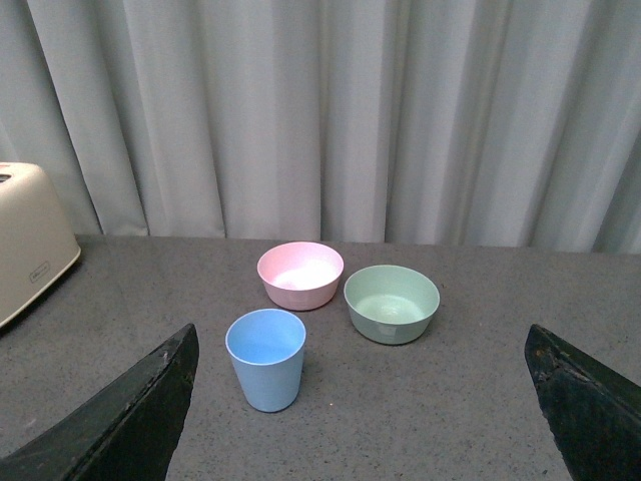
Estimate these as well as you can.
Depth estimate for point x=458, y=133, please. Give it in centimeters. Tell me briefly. Approximately 61.5 cm.
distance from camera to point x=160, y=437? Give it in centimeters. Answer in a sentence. The depth is 8.1 cm.
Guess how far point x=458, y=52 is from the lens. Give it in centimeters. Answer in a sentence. That's 55.4 cm.
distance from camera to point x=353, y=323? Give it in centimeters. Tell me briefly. Roughly 52.5 cm.
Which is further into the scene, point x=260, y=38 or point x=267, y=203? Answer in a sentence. Point x=267, y=203 is farther.
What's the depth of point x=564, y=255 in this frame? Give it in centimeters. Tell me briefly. Around 67.5 cm.
